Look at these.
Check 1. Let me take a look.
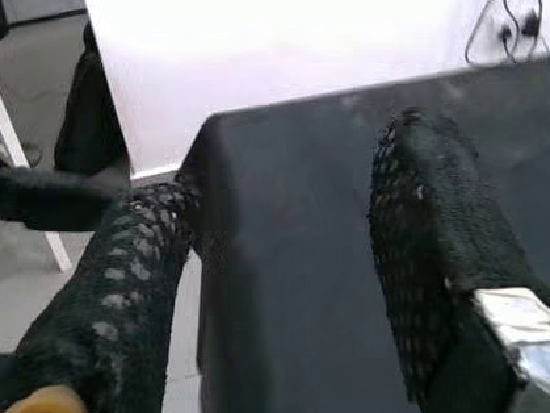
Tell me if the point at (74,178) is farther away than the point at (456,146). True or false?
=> true
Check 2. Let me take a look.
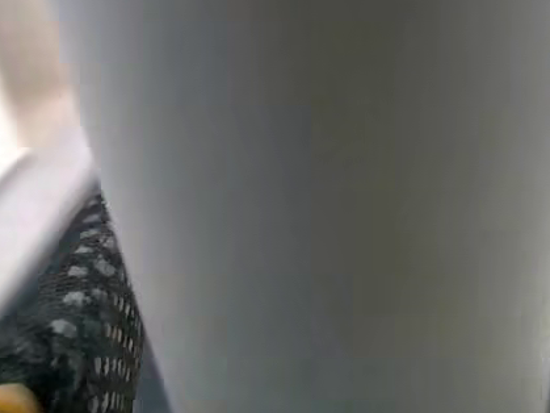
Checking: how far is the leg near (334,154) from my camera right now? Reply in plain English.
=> 3.9 centimetres or so.
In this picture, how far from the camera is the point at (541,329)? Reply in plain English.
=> The point at (541,329) sits about 5.7 centimetres away.
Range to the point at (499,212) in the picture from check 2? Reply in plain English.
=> It's roughly 4.5 centimetres from the lens.
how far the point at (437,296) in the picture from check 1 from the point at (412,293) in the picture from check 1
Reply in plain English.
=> About 0.7 centimetres apart.
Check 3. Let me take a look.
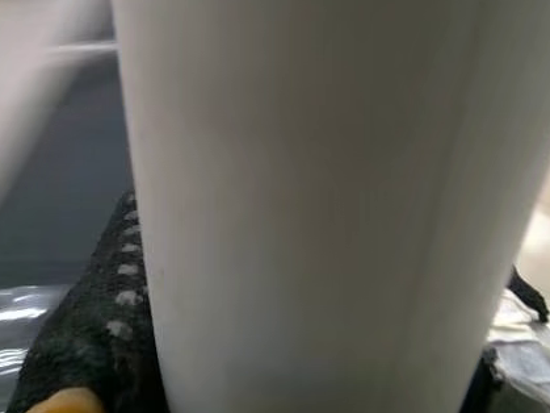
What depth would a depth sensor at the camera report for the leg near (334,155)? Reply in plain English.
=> The depth is 5.0 centimetres.
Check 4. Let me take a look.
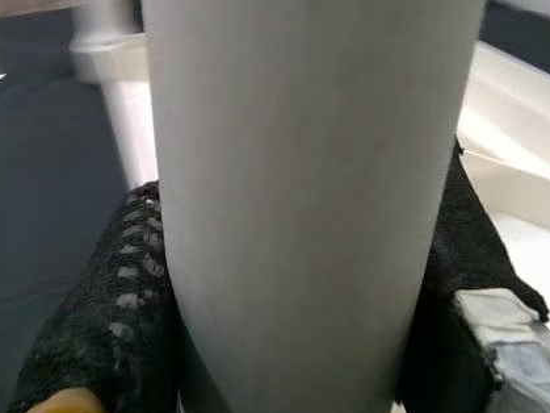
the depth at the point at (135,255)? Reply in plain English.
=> 6.6 centimetres.
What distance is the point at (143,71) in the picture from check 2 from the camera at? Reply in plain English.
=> The camera is 4.0 centimetres from the point at (143,71) in the picture from check 2.
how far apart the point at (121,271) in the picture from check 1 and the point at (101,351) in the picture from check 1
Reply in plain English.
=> Best guess: 1.2 centimetres.
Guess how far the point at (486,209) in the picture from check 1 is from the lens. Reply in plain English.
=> Approximately 7.0 centimetres.
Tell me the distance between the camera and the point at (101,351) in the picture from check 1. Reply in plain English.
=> That's 6.1 centimetres.
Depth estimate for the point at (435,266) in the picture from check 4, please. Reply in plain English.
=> Around 6.6 centimetres.
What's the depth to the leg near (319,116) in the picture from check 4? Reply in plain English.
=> 5.3 centimetres or so.
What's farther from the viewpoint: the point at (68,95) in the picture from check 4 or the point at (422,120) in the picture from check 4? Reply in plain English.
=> The point at (68,95) in the picture from check 4 lies farther out.
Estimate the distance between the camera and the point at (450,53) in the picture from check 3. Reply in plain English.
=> 4.5 centimetres.
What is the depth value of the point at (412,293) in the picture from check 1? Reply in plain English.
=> Around 7.4 centimetres.
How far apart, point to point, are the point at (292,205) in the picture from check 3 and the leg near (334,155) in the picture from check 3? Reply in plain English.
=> Looks like 0.7 centimetres.
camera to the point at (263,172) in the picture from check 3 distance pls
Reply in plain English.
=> Estimated at 5.2 centimetres.
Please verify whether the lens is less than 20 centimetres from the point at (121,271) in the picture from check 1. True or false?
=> true
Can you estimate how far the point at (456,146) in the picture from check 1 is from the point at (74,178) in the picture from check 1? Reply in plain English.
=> They're about 16.8 centimetres apart.
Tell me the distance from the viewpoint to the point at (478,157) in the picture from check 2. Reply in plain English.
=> The depth is 4.2 centimetres.
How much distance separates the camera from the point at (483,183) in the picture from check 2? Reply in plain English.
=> Maybe 4.3 centimetres.
